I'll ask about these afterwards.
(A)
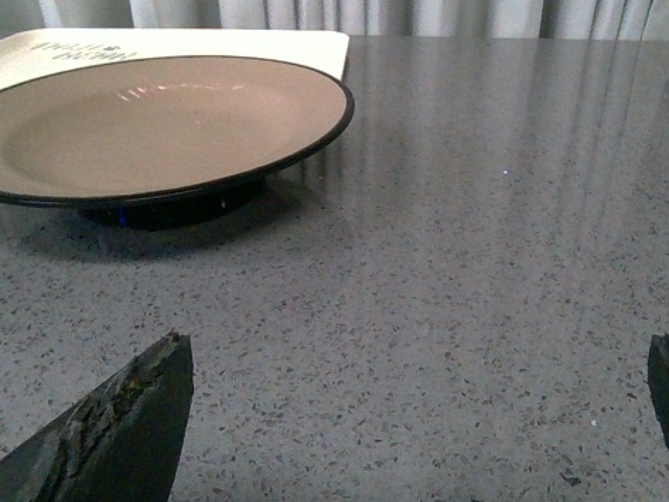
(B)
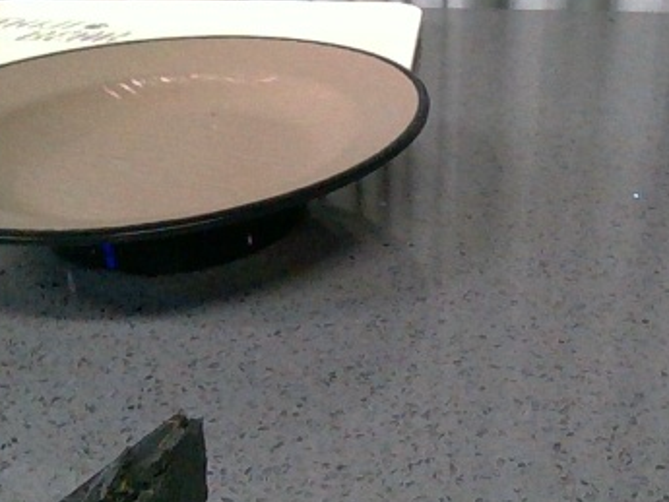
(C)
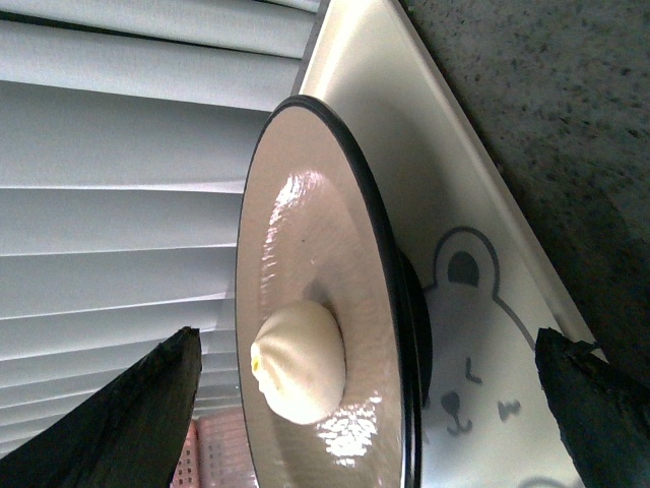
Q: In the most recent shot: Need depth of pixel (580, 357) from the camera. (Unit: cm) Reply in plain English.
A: About 8.6cm from the camera.
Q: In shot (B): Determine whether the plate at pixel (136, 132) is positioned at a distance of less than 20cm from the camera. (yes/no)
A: no
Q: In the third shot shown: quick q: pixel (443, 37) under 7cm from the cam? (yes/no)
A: no
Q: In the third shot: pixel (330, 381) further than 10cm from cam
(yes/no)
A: yes
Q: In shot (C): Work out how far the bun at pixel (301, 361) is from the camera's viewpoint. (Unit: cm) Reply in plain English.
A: About 18.0cm.
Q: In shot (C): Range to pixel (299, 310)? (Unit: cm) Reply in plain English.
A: 19.7cm or so.
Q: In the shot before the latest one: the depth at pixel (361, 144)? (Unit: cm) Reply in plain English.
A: Its depth is about 32.8cm.
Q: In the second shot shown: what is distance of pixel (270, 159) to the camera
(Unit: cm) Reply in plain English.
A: Its depth is about 37.0cm.
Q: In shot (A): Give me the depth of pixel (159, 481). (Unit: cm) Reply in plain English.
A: It's 9.1cm away.
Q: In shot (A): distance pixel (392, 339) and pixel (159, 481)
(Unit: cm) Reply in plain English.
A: It's about 15.2cm.
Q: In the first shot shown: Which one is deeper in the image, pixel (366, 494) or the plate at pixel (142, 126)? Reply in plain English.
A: Looks like the plate at pixel (142, 126).
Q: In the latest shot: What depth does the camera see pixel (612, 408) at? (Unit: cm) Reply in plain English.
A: Depth: 7.5cm.
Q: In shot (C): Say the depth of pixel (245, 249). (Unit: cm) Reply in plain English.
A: 28.2cm from the camera.
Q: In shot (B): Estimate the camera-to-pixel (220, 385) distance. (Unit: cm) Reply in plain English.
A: It's 25.6cm away.
